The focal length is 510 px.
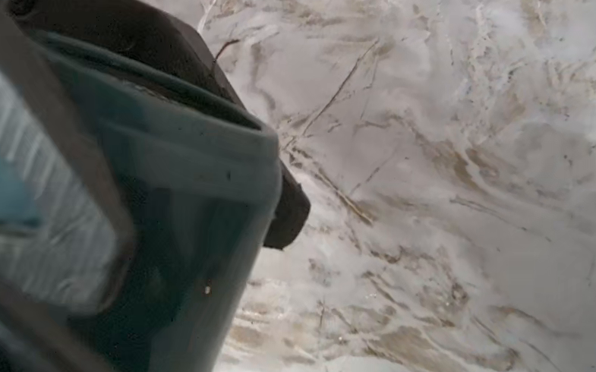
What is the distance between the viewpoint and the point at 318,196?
1.078 feet

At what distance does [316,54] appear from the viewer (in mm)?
387

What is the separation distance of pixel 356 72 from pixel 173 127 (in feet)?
0.96

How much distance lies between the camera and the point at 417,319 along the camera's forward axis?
0.911 feet

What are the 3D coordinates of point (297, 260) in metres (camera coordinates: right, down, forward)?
(-0.002, 0.041, 0.312)

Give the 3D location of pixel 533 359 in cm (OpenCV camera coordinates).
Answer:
(11.1, 7.7, 25.6)

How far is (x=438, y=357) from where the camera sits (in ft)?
0.87

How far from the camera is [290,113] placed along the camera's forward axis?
36.7 cm

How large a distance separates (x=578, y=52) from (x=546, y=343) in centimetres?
17.2

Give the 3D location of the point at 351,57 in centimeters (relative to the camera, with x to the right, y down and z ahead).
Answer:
(3.7, -8.8, 37.7)

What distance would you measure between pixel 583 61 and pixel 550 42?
23mm

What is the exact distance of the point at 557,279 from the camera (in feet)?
0.89

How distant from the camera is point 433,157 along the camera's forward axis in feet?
1.05

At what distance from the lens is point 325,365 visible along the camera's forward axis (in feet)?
0.92

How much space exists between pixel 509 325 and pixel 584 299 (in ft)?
0.12

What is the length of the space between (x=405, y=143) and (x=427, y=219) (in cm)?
5.2

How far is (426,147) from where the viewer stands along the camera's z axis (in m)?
0.33
